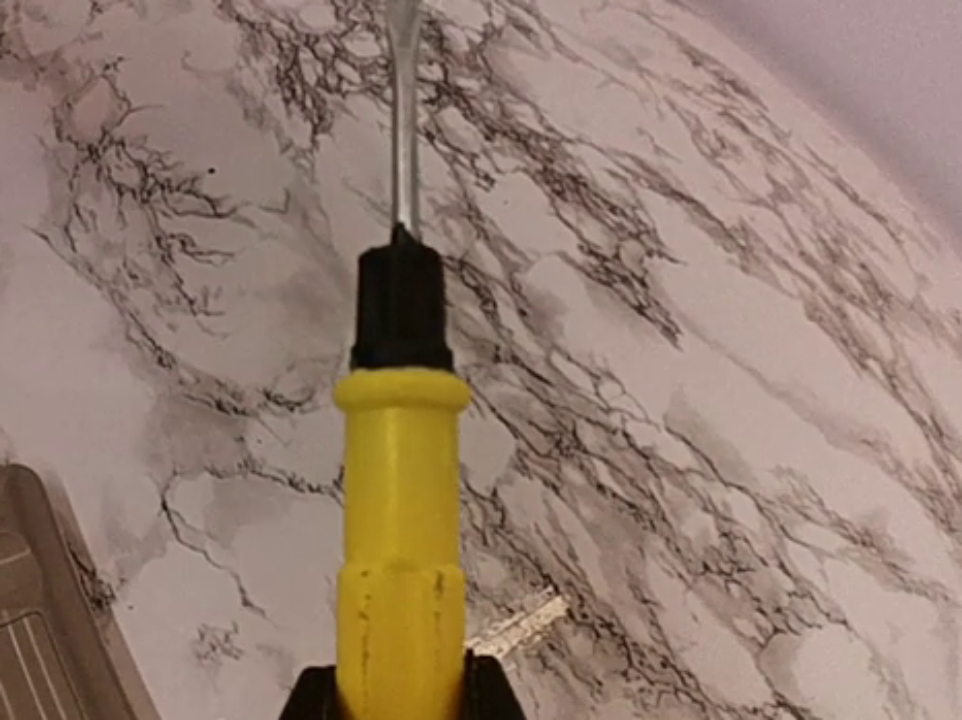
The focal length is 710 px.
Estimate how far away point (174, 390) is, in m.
0.259
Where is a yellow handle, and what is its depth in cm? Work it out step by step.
Position in the image: (401, 580)
Endpoints: (339, 601), (463, 601)
Apparent size = 463 − 339 = 124 px
True size ≈ 1.6 cm
Depth = focal length × true size / apparent size = 710 × 1.6 / 124 = 9.2 cm
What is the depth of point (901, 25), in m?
0.419
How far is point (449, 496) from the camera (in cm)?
9.1
